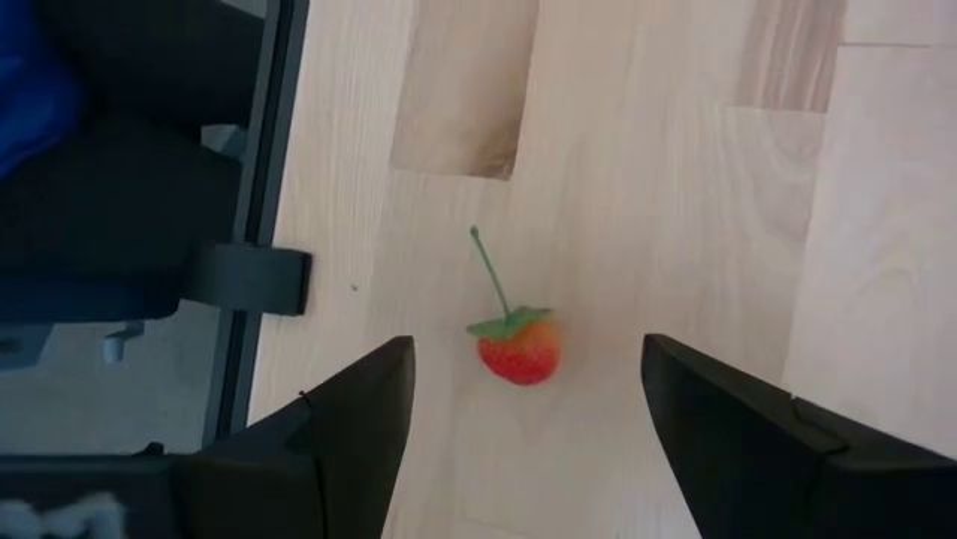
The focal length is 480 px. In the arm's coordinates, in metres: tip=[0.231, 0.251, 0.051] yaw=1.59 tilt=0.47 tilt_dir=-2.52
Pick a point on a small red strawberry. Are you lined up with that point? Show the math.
Small red strawberry: pixel (519, 337)
Going straight down, the gripper lands at: (552, 333)
Error right in the image ≈ -0.010 m
Error up in the image ≈ -0.002 m
Image right, in the arm's axes = (cos(yaw), sin(yaw)) = (cos(1.59), sin(1.59)) = (-0.019, 1.000)
Image up, in the arm's axes = (-sin(yaw), cos(yaw)) = (-1.000, -0.019)
Move = error right · image right + error up · image up = -0.010 · (-0.019, 1.000) + (-0.002) · (-1.000, -0.019) = (0.002, -0.010) m
New position = tip + move = (0.231, 0.251) + (0.002, -0.010) = (0.233, 0.241) m
Distance to move = √(0.002² + (-0.010)²) = 0.010 m
Lined up (within 0.02 m)? 0.010 < 0.02, so yes
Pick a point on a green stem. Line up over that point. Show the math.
Green stem: pixel (473, 231)
Going straight down, the gripper lands at: (552, 333)
Error right in the image ≈ -0.029 m
Error up in the image ≈ 0.034 m
Image right, in the arm's axes = (cos(yaw), sin(yaw)) = (cos(1.59), sin(1.59)) = (-0.019, 1.000)
Image up, in the arm's axes = (-sin(yaw), cos(yaw)) = (-1.000, -0.019)
Move = error right · image right + error up · image up = -0.029 · (-0.019, 1.000) + 0.034 · (-1.000, -0.019) = (-0.033, -0.030) m
New position = tip + move = (0.231, 0.251) + (-0.033, -0.030) = (0.198, 0.221) m
Distance to move = √((-0.033)² + (-0.030)²) = 0.045 m
Already lined up (within 0.02 m)? 0.045 ≥ 0.02, so no
